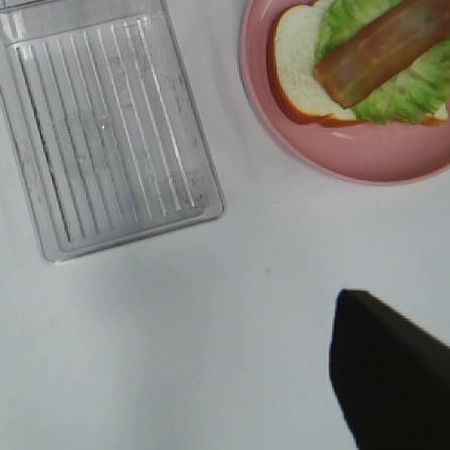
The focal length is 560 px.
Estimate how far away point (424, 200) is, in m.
0.449
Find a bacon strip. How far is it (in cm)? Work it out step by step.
Location: (426, 17)
Edges: (373, 20), (406, 66)
Apparent size = √((406 - 373)² + (66 - 20)²) = 57 px
Physical size ≈ 4.3 cm
Distance = focal length · physical size / apparent size = 560 · 4.3 / 57 = 42.2 cm
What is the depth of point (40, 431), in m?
0.409
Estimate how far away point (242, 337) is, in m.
0.427
